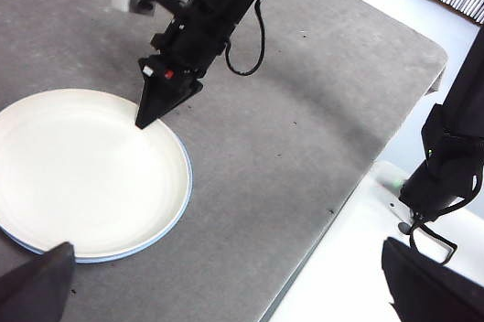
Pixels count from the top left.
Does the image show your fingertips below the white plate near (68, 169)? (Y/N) Y.
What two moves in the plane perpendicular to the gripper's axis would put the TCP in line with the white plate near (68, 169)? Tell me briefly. It's 18.2 centimetres to the left and 11.2 centimetres down.
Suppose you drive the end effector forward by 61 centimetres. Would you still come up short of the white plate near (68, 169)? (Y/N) N.
